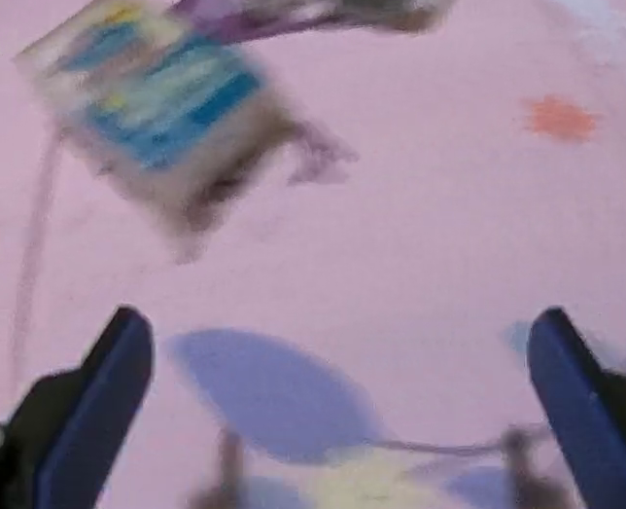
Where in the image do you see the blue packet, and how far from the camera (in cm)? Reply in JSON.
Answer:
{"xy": [159, 107], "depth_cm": 20.7}

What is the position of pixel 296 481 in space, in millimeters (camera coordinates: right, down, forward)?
(-5, 68, 171)

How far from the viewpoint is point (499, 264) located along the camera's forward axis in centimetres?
20.6

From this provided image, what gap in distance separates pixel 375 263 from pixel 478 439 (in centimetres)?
7.0

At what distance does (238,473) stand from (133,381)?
0.077m

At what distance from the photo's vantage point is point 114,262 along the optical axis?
0.211m

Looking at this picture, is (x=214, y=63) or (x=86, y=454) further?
(x=214, y=63)

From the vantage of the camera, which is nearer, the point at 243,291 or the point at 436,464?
the point at 436,464

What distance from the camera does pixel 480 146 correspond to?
0.235 m

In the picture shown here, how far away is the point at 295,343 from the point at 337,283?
0.026m

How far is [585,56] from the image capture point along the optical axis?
26.4cm

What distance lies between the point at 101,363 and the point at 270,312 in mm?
104

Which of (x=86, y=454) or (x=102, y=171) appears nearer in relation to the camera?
(x=86, y=454)

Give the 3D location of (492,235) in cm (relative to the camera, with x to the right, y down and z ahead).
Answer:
(6.5, -0.6, 21.2)

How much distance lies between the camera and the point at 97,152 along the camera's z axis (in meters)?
0.242

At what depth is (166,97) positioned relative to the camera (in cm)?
20.9

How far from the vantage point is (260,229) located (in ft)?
0.714

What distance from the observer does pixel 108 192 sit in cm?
22.9
